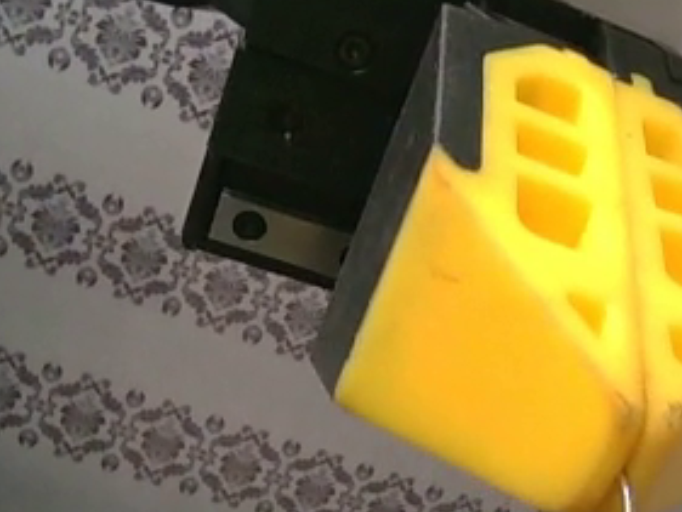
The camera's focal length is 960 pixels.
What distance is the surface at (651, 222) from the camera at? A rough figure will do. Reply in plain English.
Around 4 inches.
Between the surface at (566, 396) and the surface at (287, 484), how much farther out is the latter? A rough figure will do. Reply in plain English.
It's 26 inches farther away.
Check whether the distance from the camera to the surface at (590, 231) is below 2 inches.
no
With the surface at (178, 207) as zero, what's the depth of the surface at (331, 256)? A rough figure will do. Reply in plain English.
About -19 inches.
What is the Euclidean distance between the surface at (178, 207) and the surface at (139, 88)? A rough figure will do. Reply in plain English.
Best guess: 3 inches.
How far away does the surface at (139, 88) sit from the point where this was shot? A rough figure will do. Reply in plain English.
That's 25 inches.
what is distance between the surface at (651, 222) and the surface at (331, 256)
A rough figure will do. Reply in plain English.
Best guess: 3 inches.
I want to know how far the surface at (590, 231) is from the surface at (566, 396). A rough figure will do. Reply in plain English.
1 inch or so.
